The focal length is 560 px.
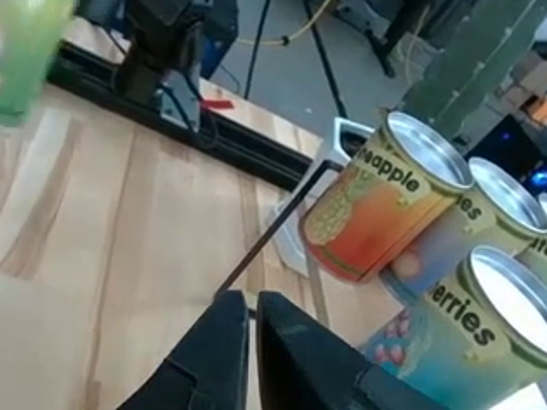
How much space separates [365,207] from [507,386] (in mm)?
133

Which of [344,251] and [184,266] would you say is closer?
[344,251]

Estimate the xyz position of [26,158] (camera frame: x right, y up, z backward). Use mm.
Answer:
(-231, 43, -513)

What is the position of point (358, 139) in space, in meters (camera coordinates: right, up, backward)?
(0.091, 0.071, -0.643)

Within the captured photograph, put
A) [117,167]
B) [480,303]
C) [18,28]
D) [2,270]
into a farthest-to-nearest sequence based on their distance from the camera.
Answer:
[117,167] → [2,270] → [18,28] → [480,303]

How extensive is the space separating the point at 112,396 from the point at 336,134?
0.340m

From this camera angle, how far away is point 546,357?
26.6 centimetres

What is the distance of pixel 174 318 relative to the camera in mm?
479

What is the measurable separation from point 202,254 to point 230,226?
69 mm

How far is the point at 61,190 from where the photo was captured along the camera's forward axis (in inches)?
20.16

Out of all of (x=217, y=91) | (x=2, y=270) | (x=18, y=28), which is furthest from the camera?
(x=217, y=91)

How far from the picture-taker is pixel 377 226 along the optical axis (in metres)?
0.368

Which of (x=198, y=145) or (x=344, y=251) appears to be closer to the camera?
(x=344, y=251)

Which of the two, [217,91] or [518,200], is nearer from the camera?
[518,200]

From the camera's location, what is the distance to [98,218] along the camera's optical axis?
51.3cm

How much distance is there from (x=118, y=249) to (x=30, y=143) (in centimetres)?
14.2

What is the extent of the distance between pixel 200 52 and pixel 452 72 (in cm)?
26.2

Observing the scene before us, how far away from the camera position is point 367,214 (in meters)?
0.366

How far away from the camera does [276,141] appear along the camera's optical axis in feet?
2.666

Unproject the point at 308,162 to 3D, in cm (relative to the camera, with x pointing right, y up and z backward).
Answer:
(4.5, 5.7, -78.2)

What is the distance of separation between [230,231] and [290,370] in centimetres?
53.7

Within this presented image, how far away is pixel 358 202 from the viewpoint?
36.8 centimetres

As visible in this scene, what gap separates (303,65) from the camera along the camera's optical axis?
363.3cm
